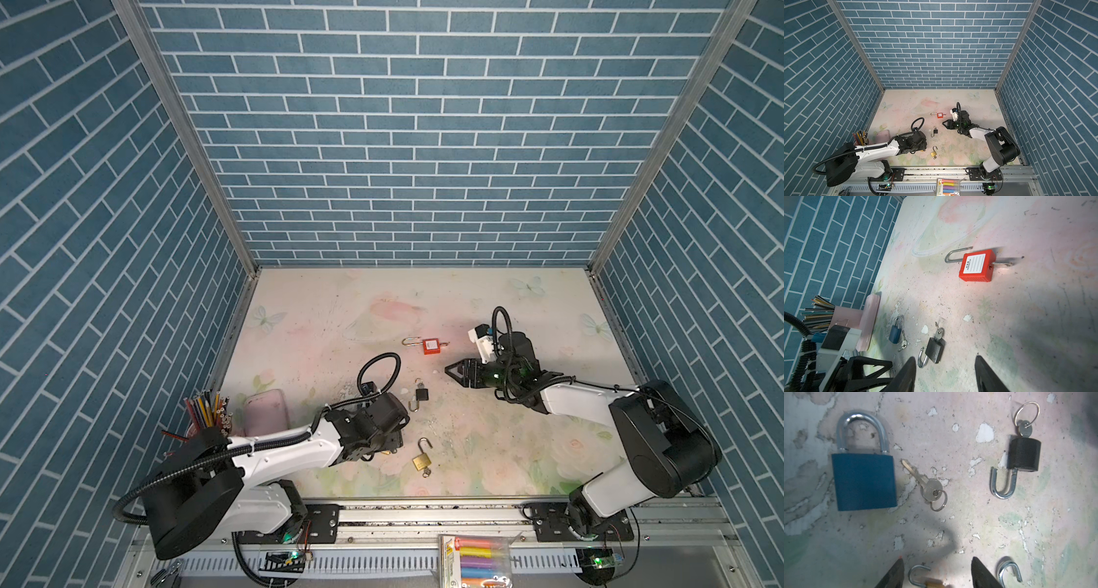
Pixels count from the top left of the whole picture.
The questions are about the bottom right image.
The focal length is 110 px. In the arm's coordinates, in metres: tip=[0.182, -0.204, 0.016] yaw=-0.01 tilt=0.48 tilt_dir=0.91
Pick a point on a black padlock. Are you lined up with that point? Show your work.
Black padlock: pixel (1023, 453)
Spot straight below the gripper: (932, 555)
Offset right in the picture ≈ 0.090 m
Offset up in the picture ≈ 0.091 m
Picture right, in the arm's axes = (cos(yaw), sin(yaw)) = (cos(-0.01), sin(-0.01)) = (1.000, -0.010)
Picture up, in the arm's axes = (-sin(yaw), cos(yaw)) = (0.010, 1.000)
Move = offset right * picture right + offset up * picture up = 0.090 * (1.000, -0.010) + 0.091 * (0.010, 1.000) = (0.091, 0.090) m
Target = tip + move = (0.182, -0.204) + (0.091, 0.090) = (0.273, -0.114) m
Length of the move = sqrt(0.091^2 + 0.090^2) = 0.128 m
Lined up (within 0.02 m)? 0.128 >= 0.02, so no
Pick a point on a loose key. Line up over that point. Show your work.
Loose key: pixel (928, 486)
Spot straight below the gripper: (932, 555)
Offset right in the picture ≈ -0.004 m
Offset up in the picture ≈ 0.060 m
Picture right, in the arm's axes = (cos(yaw), sin(yaw)) = (cos(-0.01), sin(-0.01)) = (1.000, -0.010)
Picture up, in the arm's axes = (-sin(yaw), cos(yaw)) = (0.010, 1.000)
Move = offset right * picture right + offset up * picture up = -0.004 * (1.000, -0.010) + 0.060 * (0.010, 1.000) = (-0.003, 0.060) m
Target = tip + move = (0.182, -0.204) + (-0.003, 0.060) = (0.179, -0.144) m
Length of the move = sqrt((-0.003)^2 + 0.060^2) = 0.060 m
Lined up to begin with (within 0.02 m)? 0.060 >= 0.02, so no
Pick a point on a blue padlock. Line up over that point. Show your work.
Blue padlock: pixel (863, 482)
Spot straight below the gripper: (932, 555)
Offset right in the picture ≈ -0.050 m
Offset up in the picture ≈ 0.063 m
Picture right, in the arm's axes = (cos(yaw), sin(yaw)) = (cos(-0.01), sin(-0.01)) = (1.000, -0.010)
Picture up, in the arm's axes = (-sin(yaw), cos(yaw)) = (0.010, 1.000)
Move = offset right * picture right + offset up * picture up = -0.050 * (1.000, -0.010) + 0.063 * (0.010, 1.000) = (-0.049, 0.064) m
Target = tip + move = (0.182, -0.204) + (-0.049, 0.064) = (0.133, -0.140) m
Length of the move = sqrt((-0.049)^2 + 0.064^2) = 0.081 m
Lined up to begin with (within 0.02 m)? 0.081 >= 0.02, so no
